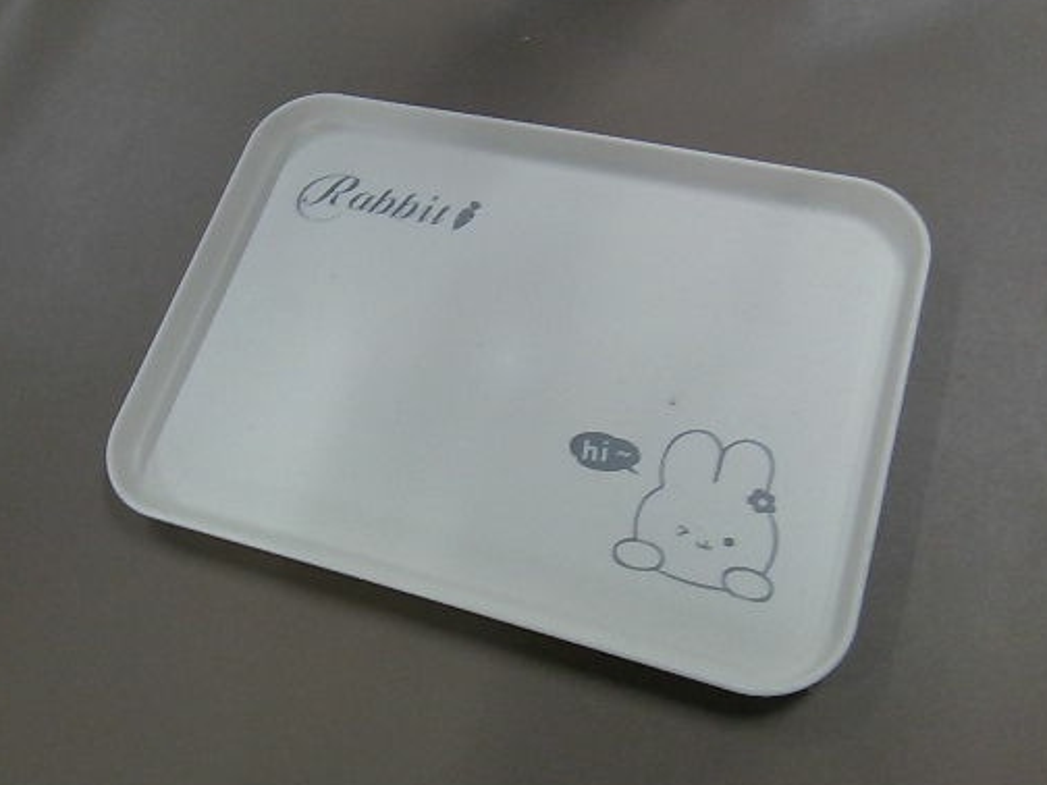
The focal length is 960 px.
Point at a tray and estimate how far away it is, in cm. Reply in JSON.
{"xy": [566, 385], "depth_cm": 39.8}
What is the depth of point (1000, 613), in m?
0.341
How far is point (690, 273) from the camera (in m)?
0.407
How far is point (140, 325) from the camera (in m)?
0.444
